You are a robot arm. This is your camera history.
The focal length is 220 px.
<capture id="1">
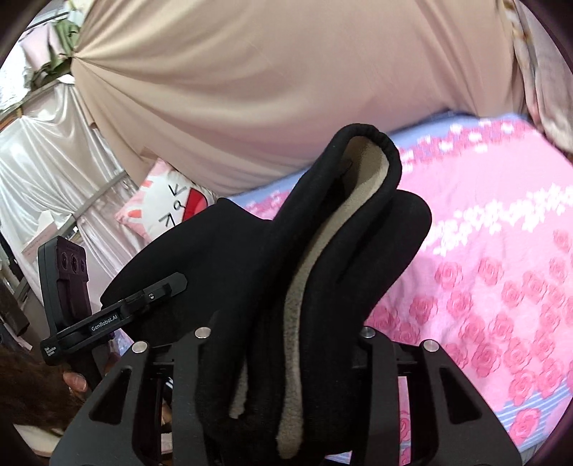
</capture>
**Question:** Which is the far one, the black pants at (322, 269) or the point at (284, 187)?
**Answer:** the point at (284, 187)

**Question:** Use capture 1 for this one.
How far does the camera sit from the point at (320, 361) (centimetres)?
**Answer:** 6.3 cm

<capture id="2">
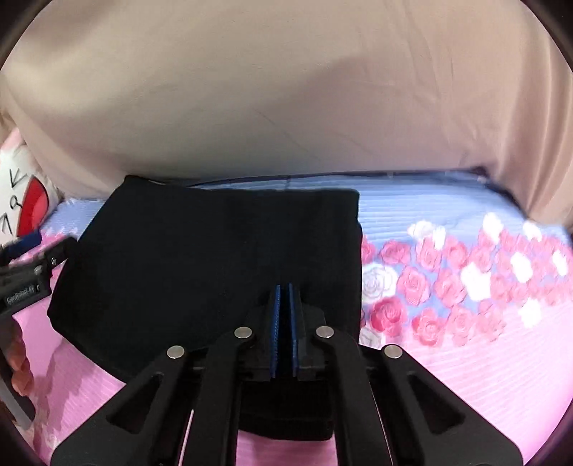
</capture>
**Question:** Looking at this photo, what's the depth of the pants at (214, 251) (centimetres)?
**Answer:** 15.9 cm

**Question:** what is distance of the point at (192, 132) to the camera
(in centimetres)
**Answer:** 16.2 cm

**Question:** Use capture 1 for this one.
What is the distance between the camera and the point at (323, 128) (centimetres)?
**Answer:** 50.7 cm

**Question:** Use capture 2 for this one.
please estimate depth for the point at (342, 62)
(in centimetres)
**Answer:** 10.7 cm

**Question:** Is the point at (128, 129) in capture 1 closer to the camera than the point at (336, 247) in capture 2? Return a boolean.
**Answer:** false

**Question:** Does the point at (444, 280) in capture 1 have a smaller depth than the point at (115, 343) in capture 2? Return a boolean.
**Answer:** false

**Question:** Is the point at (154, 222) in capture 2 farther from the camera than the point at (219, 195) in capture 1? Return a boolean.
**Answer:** false

